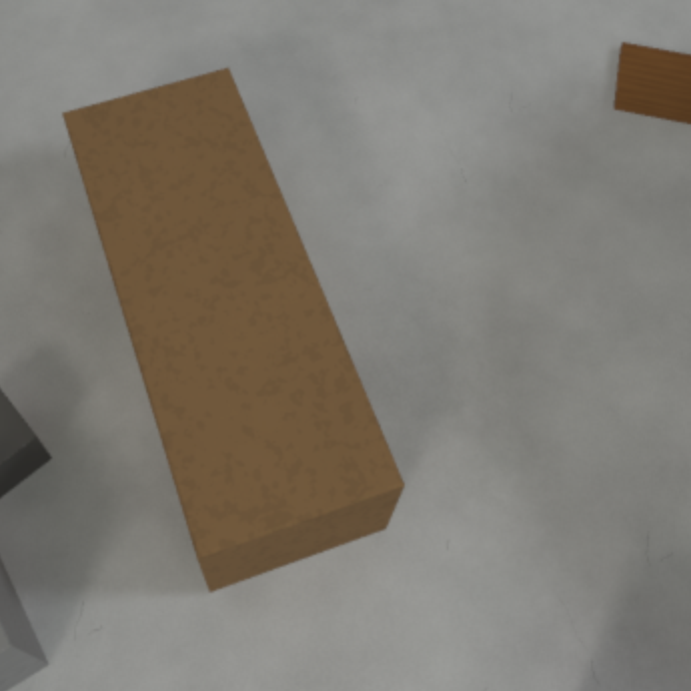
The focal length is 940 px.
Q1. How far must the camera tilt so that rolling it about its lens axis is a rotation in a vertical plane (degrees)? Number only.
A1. 66

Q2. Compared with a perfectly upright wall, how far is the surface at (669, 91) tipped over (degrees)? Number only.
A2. 90

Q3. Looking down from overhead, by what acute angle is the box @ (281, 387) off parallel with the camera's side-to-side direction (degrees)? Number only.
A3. 69

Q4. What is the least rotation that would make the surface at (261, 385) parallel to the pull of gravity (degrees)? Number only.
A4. 90

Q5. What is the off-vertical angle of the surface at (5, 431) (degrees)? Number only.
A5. 90

